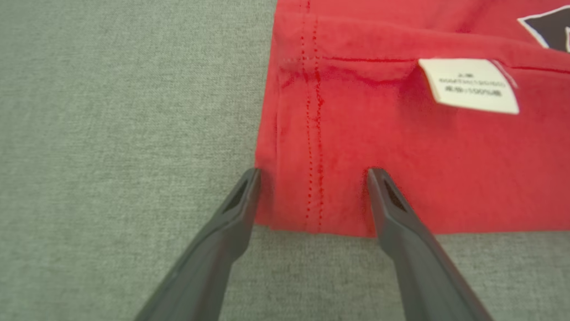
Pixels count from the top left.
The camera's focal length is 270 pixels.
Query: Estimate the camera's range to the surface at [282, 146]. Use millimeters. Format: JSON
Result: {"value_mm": 106}
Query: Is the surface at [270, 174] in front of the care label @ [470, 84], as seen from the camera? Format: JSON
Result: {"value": false}
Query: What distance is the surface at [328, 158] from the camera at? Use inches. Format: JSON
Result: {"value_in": 4.1}
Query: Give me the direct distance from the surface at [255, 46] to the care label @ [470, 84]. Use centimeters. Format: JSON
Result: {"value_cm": 9.8}
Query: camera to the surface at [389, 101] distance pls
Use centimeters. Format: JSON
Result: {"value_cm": 11.0}
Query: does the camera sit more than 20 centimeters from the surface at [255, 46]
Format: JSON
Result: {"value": false}
